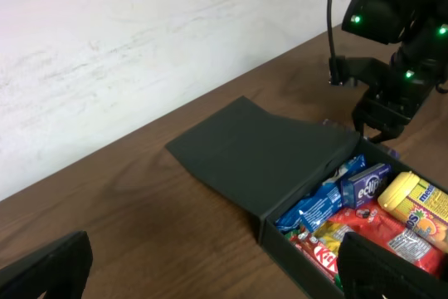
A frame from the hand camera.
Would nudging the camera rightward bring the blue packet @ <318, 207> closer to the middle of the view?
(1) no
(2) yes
2
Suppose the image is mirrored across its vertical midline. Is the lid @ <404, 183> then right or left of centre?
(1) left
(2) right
1
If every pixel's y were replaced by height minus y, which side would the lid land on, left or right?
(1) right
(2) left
1
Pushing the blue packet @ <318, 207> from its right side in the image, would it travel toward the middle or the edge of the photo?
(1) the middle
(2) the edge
1
